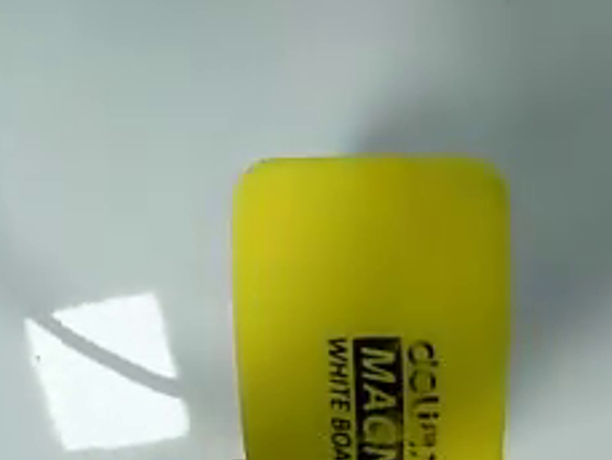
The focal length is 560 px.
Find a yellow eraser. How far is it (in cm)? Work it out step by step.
Pixel: (370, 258)
Endpoints: (241, 414), (503, 414)
Size in the image = 503 - 241 = 262 px
Physical size ≈ 4.4 cm
Depth = focal length × physical size / size in the image = 560 × 4.4 / 262 = 9.4 cm
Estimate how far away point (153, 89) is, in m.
0.17
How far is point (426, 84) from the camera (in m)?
0.18
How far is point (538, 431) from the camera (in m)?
0.19
